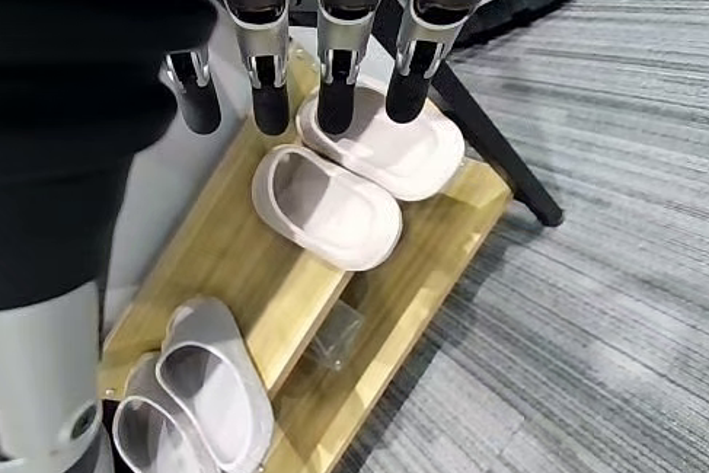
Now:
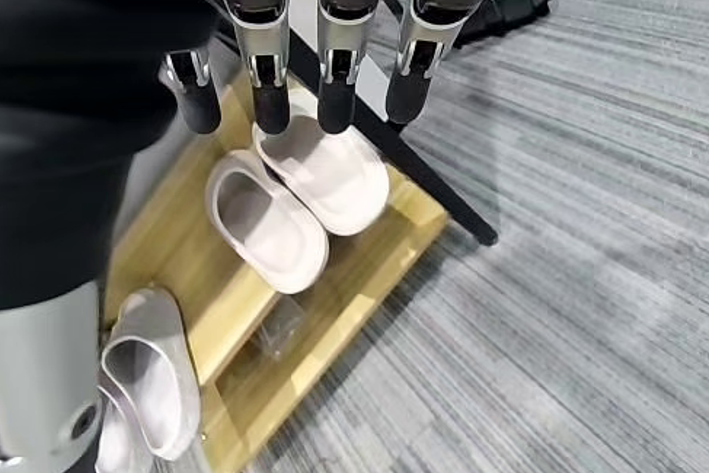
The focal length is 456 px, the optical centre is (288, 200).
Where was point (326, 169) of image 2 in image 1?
[387, 140]
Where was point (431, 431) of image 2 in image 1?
[524, 435]
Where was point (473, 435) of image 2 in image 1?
[575, 433]
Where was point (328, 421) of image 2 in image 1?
[398, 440]
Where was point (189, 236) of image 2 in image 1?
[237, 239]
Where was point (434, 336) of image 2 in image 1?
[509, 330]
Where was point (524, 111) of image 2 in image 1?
[567, 89]
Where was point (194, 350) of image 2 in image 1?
[255, 353]
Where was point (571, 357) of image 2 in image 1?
[674, 329]
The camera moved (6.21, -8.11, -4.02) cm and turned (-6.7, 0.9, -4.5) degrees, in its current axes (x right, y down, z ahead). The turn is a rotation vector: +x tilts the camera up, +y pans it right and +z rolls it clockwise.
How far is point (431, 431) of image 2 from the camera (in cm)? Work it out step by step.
In image 1: (524, 435)
Lens distortion: small
Corrected for the turn = (524, 435) rotated by (6.7, -0.9, 4.5) degrees = (487, 386)
Disparity in x = 487 − 431 = 56 px
Pixels from centre = 487 − 288 = 199 px
Depth = (focal length × move right − pixels from centre × move ahead) ÷ disparity = (456 × 6.21 − 199 × (-4.02)) ÷ 56 = (2831.76 − (-799.98)) ÷ 56 = 3631.74 ÷ 56 = 64.9 cm
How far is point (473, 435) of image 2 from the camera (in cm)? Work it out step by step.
In image 1: (575, 433)
Lens distortion: small
Corrected for the turn = (575, 433) rotated by (6.7, -0.9, 4.5) degrees = (535, 387)
Disparity in x = 535 − 473 = 62 px
Pixels from centre = 535 − 288 = 247 px
Depth = (focal length × move right − pixels from centre × move ahead) ÷ disparity = (456 × 6.21 − 247 × (-4.02)) ÷ 62 = (2831.76 − (-992.94)) ÷ 62 = 3824.7 ÷ 62 = 61.7 cm
